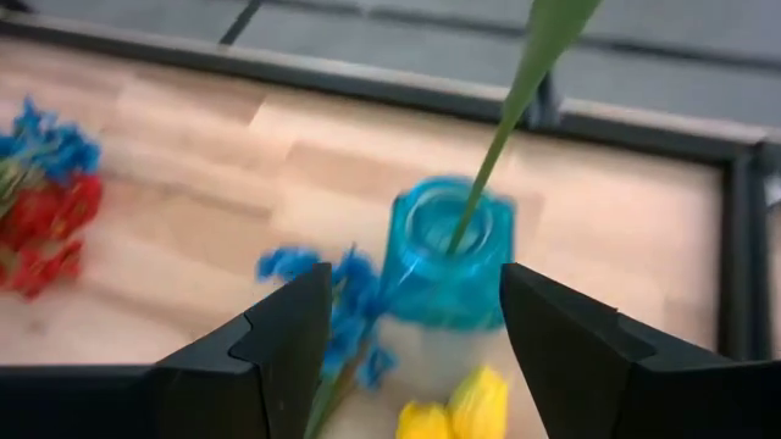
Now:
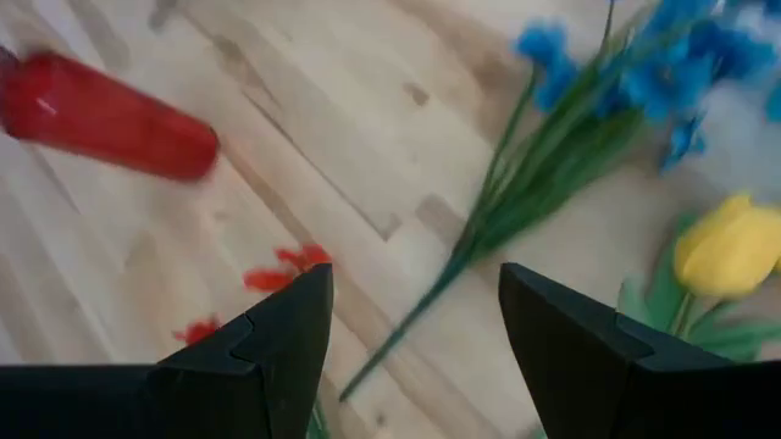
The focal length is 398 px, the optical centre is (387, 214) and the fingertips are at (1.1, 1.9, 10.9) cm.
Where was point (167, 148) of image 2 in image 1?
out of view
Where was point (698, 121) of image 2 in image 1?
[377, 347]
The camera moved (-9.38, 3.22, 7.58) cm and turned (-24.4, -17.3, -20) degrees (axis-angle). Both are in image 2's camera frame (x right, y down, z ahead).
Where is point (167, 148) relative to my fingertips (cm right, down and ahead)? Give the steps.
Match in image 1: out of view, so can't triangulate
Depth ≈ 25.7 cm
Right of the camera = (x - centre x) * depth / focal length = (167 - 387) * 25.7 / 398 = -14.2 cm
Down from the camera = (y - centre y) * depth / focal length = (148 - 214) * 25.7 / 398 = -4.3 cm
Offset = (right, down, depth) - fingertips = (-14.2, -4.3, 25.7) - (1.1, 1.9, 10.9) = (-15.3, -6.2, 14.8) cm
Between the fingers? no
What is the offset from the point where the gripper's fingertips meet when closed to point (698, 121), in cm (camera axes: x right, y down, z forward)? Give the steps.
Match in image 1: (377, 347)
Lens distortion: small
Corrected for the turn = (377, 347) rotated by (24.4, 17.3, 20) degrees = (482, 186)
Parallax in x = 482 - 698 = -216 px
Pixels from centre = 482 - 387 = 95 px
Depth = (focal length * move right - pixels from centre * move ahead) / parallax = (398 * (-9.38) - 95 * 7.58) / (-216) = (-3733.24 - 720.1) / (-216) = -4453.34 / (-216) = 20.6 cm
Right of the camera ≈ 16.3 cm
Down from the camera ≈ -4.9 cm
Offset = (right, down, depth) - fingertips = (16.3, -4.9, 20.6) - (1.1, 1.9, 10.9) = (15.2, -6.8, 9.7) cm
Between the fingers? no
